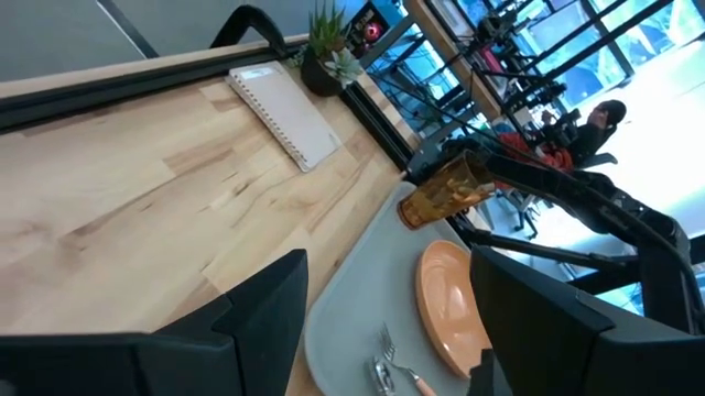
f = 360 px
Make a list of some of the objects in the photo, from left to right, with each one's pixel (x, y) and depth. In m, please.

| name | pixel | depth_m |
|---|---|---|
| office chair | [246, 17] | 0.592 |
| spiral notebook | [268, 88] | 0.557 |
| potted succulent plant | [327, 66] | 0.604 |
| gray tray | [373, 286] | 0.519 |
| fork | [389, 348] | 0.480 |
| orange plate | [445, 300] | 0.626 |

